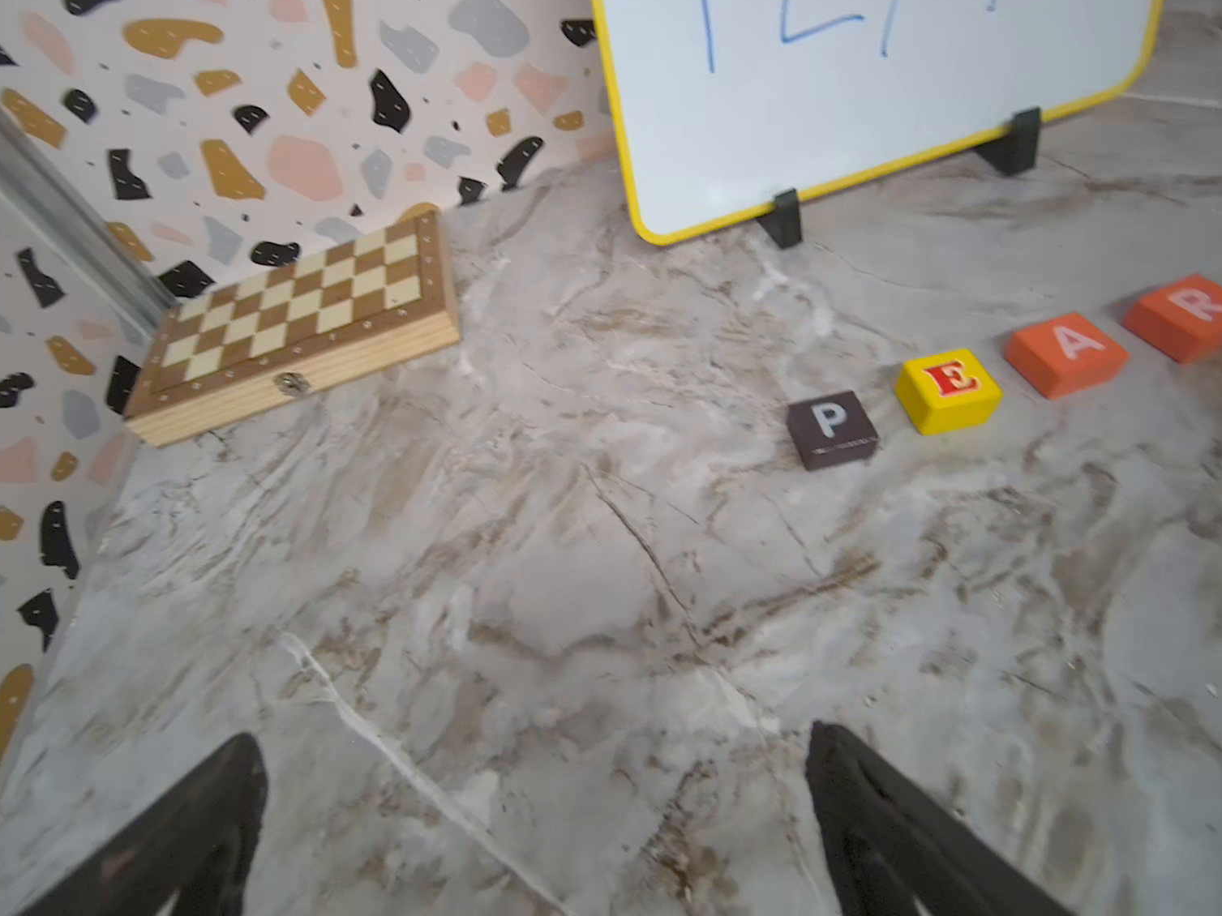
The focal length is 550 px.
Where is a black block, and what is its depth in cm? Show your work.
Position in the image: (833, 434)
Edges: (825, 396), (840, 463)
Size in pixels = √((840 - 825)² + (463 - 396)²) = 69 px
True size ≈ 3.1 cm
Distance from the camera = focal length × true size / size in pixels = 550 × 3.1 / 69 = 24.7 cm
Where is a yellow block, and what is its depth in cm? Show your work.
Position in the image: (947, 391)
Edges: (940, 354), (957, 429)
Size in pixels = √((957 - 940)² + (429 - 354)²) = 77 px
True size ≈ 3.3 cm
Distance from the camera = focal length × true size / size in pixels = 550 × 3.3 / 77 = 23.6 cm
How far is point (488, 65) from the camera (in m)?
0.44
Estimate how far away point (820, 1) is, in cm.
30.0
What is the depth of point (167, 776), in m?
0.26
